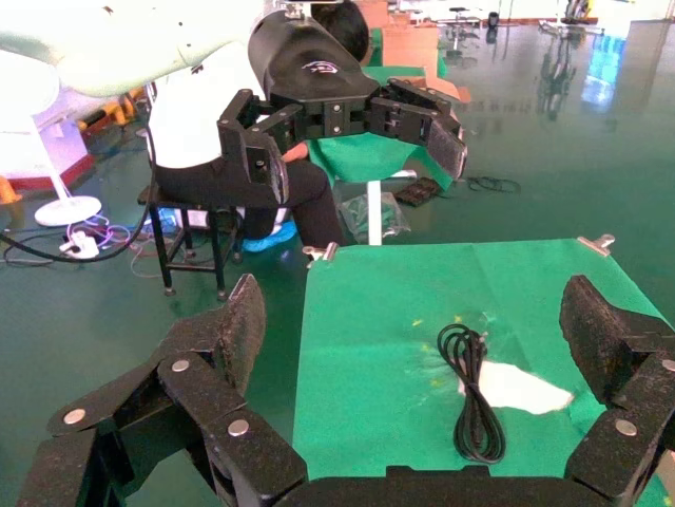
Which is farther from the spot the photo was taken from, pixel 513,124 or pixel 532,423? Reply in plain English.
Pixel 513,124.
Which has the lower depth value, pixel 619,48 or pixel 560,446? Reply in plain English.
Pixel 560,446 is in front.
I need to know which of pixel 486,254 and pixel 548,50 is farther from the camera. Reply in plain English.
Pixel 548,50 is deeper.
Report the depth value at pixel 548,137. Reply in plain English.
The depth is 3.07 metres.
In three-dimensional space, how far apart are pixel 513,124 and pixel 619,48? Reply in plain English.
Around 2.94 metres, point to point.
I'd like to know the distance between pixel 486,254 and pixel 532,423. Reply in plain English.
Somewhere around 0.39 metres.
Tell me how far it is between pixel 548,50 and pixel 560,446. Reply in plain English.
Estimated: 5.56 metres.
